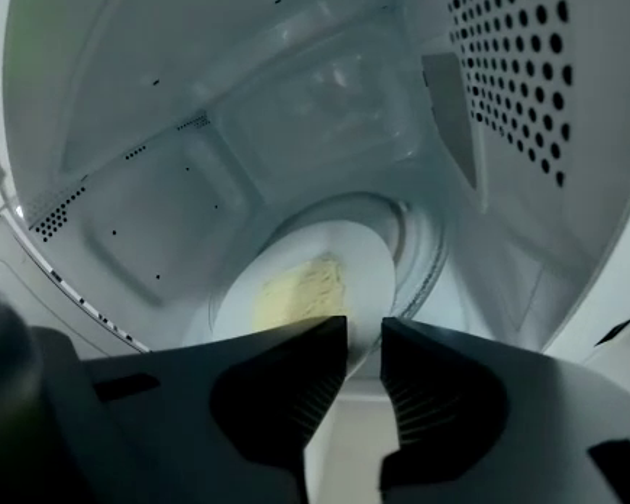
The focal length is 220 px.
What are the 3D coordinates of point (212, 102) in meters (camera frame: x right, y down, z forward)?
(-0.147, -0.189, 0.247)

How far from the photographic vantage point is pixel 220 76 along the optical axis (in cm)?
19.2

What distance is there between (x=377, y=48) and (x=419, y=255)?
218 mm

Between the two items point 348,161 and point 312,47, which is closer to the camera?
point 312,47

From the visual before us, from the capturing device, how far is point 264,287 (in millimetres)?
175

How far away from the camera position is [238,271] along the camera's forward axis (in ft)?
0.87

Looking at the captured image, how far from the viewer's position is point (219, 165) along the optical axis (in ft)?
1.03

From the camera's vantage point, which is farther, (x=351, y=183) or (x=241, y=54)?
(x=351, y=183)

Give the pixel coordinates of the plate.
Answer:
(367, 264)

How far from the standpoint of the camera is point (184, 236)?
273mm

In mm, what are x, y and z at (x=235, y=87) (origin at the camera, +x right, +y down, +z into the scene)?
(-111, -198, 230)

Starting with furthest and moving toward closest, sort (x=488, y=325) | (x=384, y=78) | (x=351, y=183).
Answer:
(x=351, y=183) > (x=384, y=78) > (x=488, y=325)

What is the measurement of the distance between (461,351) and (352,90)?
26.9cm

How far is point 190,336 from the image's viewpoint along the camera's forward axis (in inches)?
9.06

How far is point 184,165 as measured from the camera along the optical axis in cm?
27.3

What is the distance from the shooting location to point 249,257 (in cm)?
27.6

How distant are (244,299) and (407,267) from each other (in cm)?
12.7

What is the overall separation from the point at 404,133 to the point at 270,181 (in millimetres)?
223
